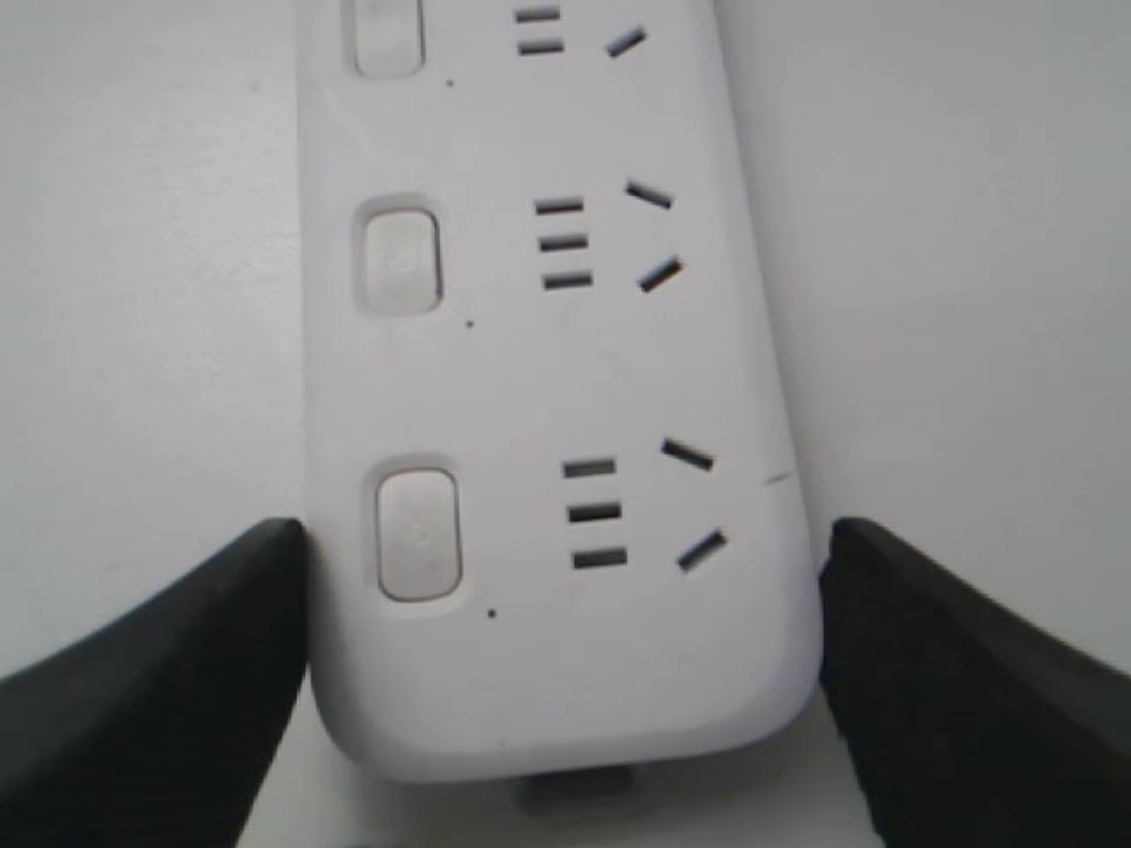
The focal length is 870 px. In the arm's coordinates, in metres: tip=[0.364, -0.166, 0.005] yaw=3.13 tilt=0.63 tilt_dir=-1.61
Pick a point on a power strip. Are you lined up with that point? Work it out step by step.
Power strip: pixel (566, 672)
Where the gripper would land, going straight down: (574, 616)
Error right in the picture ≈ -0.001 m
Error up in the picture ≈ -0.007 m
Picture right, in the arm's axes = (cos(yaw), sin(yaw)) = (cos(3.13), sin(3.13)) = (-1.000, 0.012)
Picture up, in the arm's axes = (-sin(yaw), cos(yaw)) = (-0.012, -1.000)
Move = error right · picture right + error up · picture up = -0.001 · (-1.000, 0.012) + (-0.007) · (-0.012, -1.000) = (0.001, 0.007) m
New position = tip + move = (0.364, -0.166) + (0.001, 0.007) = (0.365, -0.159) m
Distance to move = √(0.001² + 0.007²) = 0.007 m
Lined up (within 0.02 m)? 0.007 < 0.02, so yes
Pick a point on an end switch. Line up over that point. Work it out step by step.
End switch: pixel (419, 529)
Where the gripper would land, going straight down: (574, 616)
Error right in the picture ≈ -0.020 m
Error up in the picture ≈ 0.011 m
Picture right, in the arm's axes = (cos(yaw), sin(yaw)) = (cos(3.13), sin(3.13)) = (-1.000, 0.012)
Picture up, in the arm's axes = (-sin(yaw), cos(yaw)) = (-0.012, -1.000)
Move = error right · picture right + error up · picture up = -0.020 · (-1.000, 0.012) + 0.011 · (-0.012, -1.000) = (0.020, -0.011) m
New position = tip + move = (0.364, -0.166) + (0.020, -0.011) = (0.384, -0.177) m
Distance to move = √(0.020² + (-0.011)²) = 0.023 m
Lined up before the move (within 0.02 m)? 0.023 ≥ 0.02, so no
